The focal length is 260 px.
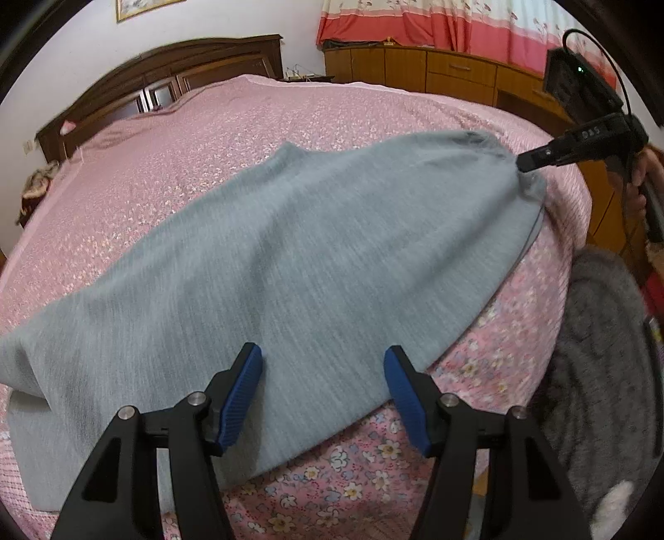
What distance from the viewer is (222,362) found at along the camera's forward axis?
0.114m

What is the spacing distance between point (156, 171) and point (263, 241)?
12.36 inches

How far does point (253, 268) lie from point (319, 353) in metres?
0.061

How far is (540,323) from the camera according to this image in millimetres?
138

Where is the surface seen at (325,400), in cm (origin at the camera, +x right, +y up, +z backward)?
(0.2, -5.4, -11.1)

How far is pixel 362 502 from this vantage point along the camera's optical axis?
8.7 cm

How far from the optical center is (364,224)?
0.169 meters

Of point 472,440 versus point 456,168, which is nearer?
point 472,440

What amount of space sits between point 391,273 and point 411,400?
0.085 m

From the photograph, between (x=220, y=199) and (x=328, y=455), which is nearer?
(x=328, y=455)

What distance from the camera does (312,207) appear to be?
17.5cm

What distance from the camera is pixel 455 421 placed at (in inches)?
2.44

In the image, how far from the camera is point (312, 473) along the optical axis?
0.317 feet

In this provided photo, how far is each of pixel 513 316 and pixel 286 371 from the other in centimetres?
15.7

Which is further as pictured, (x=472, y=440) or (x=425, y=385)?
(x=425, y=385)

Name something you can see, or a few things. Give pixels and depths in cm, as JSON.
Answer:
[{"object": "bed", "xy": [199, 158], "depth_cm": 30.7}, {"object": "pants", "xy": [291, 258], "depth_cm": 15.1}]

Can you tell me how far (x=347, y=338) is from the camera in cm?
12.8

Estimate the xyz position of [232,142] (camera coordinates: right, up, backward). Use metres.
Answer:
(-0.139, 0.220, -0.335)
